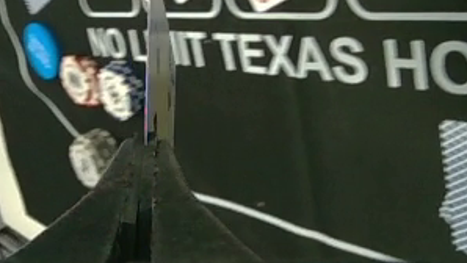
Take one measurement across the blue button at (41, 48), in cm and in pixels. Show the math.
True span ≈ 4.9 cm
Edges: (34, 24), (50, 78)
Span in the image = sqrt((50 - 34)^2 + (78 - 24)^2) = 56 px
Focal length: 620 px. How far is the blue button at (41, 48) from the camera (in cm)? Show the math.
Distance from the camera = focal length * true span / span in the image = 620 * 4.9 / 56 = 54.2 cm
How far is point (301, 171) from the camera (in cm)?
33.5
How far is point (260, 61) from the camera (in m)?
0.33
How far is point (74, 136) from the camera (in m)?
0.55
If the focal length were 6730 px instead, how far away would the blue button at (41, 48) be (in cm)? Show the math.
Distance from the camera = focal length * true span / span in the image = 6730 * 4.9 / 56 = 588.9 cm
